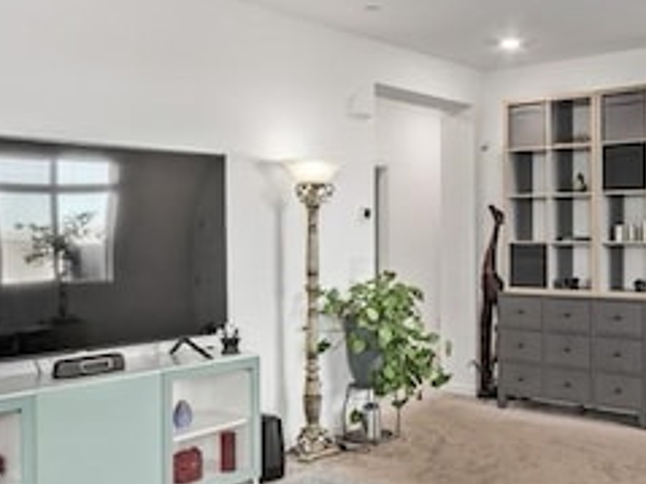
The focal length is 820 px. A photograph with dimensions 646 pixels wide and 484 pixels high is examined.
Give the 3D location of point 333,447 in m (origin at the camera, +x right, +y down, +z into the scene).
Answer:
(0.09, 1.22, 4.89)

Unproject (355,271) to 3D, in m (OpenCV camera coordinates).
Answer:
(0.24, 0.19, 5.37)

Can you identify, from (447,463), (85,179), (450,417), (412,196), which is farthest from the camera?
(412,196)

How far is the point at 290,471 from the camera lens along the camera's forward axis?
449cm

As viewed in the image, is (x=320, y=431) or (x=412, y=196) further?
(x=412, y=196)

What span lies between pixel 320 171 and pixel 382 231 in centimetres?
225

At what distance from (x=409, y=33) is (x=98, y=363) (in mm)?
2900

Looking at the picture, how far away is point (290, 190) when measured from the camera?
4.96 m

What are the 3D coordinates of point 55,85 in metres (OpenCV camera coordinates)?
(-1.19, -0.71, 3.88)

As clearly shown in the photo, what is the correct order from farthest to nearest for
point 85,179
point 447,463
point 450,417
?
point 450,417 > point 447,463 > point 85,179

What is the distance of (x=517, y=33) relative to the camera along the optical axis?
205 inches

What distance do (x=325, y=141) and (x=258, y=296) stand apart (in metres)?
1.09

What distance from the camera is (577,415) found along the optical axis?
5.60 metres

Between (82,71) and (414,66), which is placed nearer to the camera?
(82,71)

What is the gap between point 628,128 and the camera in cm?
545

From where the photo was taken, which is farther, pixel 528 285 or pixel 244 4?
pixel 528 285

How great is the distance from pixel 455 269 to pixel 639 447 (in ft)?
7.49

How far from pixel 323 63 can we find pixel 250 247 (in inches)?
50.9

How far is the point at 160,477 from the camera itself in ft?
12.4

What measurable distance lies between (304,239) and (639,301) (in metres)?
2.25

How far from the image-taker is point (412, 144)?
689cm

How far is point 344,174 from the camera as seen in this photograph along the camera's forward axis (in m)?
5.30

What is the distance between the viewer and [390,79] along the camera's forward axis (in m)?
5.65
